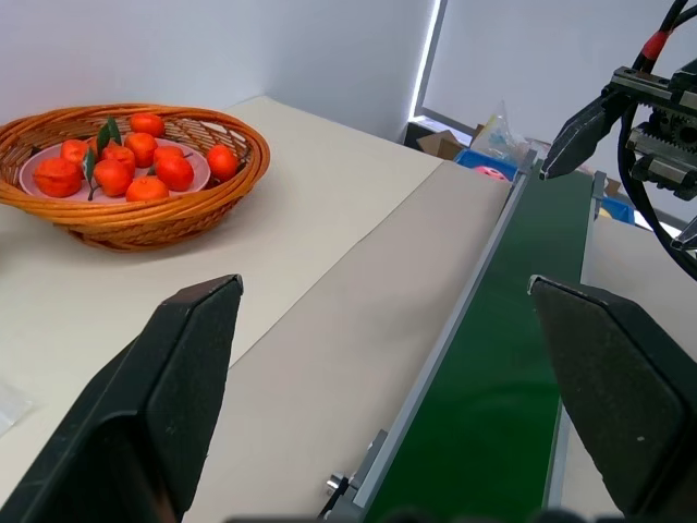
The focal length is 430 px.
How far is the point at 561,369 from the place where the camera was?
9.0cm

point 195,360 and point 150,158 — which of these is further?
point 150,158

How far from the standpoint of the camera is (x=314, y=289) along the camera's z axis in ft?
1.33

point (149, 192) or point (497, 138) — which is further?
point (497, 138)

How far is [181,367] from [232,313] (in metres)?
0.03

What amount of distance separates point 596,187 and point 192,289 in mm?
580

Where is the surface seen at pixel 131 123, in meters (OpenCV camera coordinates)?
(-0.247, -0.158, 0.483)

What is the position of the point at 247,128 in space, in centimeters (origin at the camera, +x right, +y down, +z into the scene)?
(-11.7, -15.7, 49.7)

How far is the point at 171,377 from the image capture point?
64 millimetres

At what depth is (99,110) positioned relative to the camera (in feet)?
1.56

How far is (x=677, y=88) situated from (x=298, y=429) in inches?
11.43

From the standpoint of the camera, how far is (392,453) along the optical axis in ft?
0.75

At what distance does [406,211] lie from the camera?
0.54 meters

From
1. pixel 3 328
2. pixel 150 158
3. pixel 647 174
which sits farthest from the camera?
pixel 150 158

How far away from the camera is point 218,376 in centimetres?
8.5

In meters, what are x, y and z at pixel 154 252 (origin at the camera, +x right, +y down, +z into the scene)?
(-0.188, -0.010, 0.413)

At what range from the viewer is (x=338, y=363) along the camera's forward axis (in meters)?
0.34

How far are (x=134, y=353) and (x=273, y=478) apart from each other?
22.8 centimetres

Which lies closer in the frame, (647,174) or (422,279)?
(647,174)

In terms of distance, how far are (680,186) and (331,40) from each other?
78.4 cm

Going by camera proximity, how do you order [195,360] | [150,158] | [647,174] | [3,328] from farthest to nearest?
[150,158] > [3,328] > [647,174] > [195,360]

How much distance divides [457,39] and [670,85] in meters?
1.10

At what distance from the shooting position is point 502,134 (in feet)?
3.74
